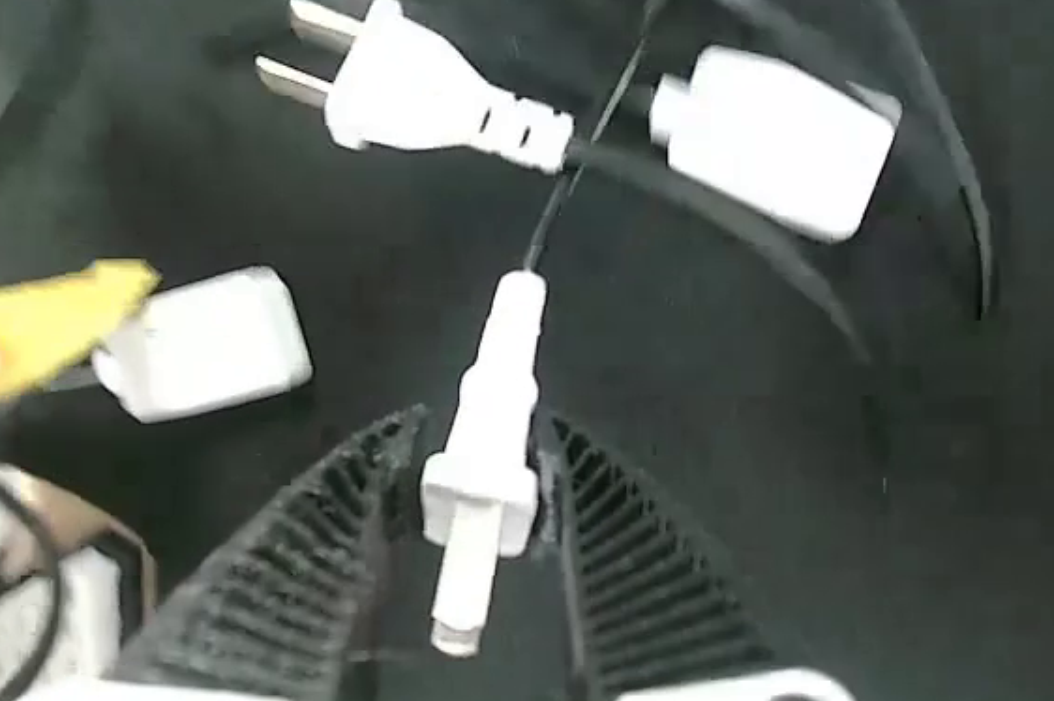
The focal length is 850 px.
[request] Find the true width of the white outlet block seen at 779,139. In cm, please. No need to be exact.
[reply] 3 cm
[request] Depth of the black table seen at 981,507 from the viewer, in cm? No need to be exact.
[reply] 23 cm
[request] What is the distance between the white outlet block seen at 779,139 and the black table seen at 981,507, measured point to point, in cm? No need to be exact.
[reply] 11 cm
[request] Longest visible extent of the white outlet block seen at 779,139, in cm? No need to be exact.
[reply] 6 cm
